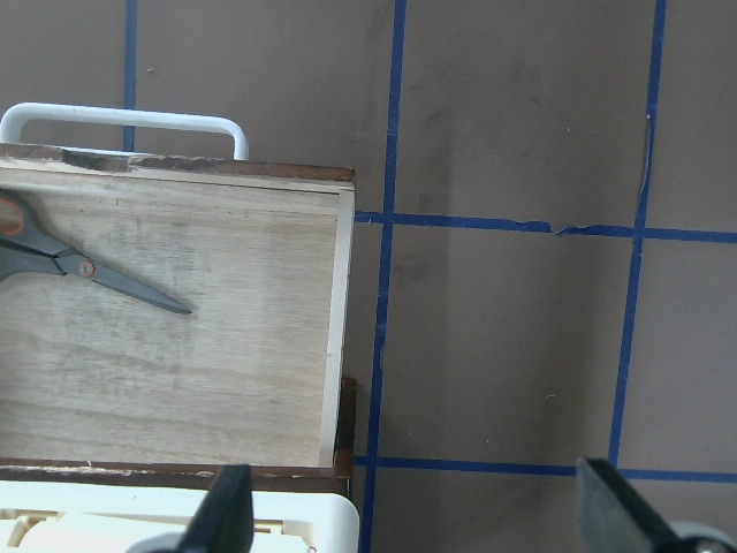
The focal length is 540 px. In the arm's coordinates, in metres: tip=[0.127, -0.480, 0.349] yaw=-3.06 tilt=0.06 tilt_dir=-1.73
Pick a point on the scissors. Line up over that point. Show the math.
Scissors: at (29, 250)
Spot straight below the gripper: (382, 323)
Offset right in the image ≈ -0.257 m
Offset up in the image ≈ 0.073 m
Image right, in the arm's axes = (cos(yaw), sin(yaw)) = (cos(-3.06), sin(-3.06)) = (-0.997, -0.082)
Image up, in the arm's axes = (-sin(yaw), cos(yaw)) = (0.082, -0.997)
Move = offset right × image right + offset up × image up = -0.257 × (-0.997, -0.082) + 0.073 × (0.082, -0.997) = (0.262, -0.052) m
New position = tip + move = (0.127, -0.480) + (0.262, -0.052) = (0.389, -0.532) m
Distance to move = √(0.262² + (-0.052)²) = 0.267 m
Already lined up (within 0.02 m)? 0.267 ≥ 0.02, so no
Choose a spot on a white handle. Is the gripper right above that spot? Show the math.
White handle: at (27, 112)
Spot straight below the gripper: (382, 323)
Offset right in the image ≈ -0.238 m
Offset up in the image ≈ 0.165 m
Image right, in the arm's axes = (cos(yaw), sin(yaw)) = (cos(-3.06), sin(-3.06)) = (-0.997, -0.082)
Image up, in the arm's axes = (-sin(yaw), cos(yaw)) = (0.082, -0.997)
Move = offset right × image right + offset up × image up = -0.238 × (-0.997, -0.082) + 0.165 × (0.082, -0.997) = (0.251, -0.145) m
New position = tip + move = (0.127, -0.480) + (0.251, -0.145) = (0.378, -0.625) m
Distance to move = √(0.251² + (-0.145)²) = 0.290 m
Lined up (within 0.02 m)? 0.290 ≥ 0.02, so no
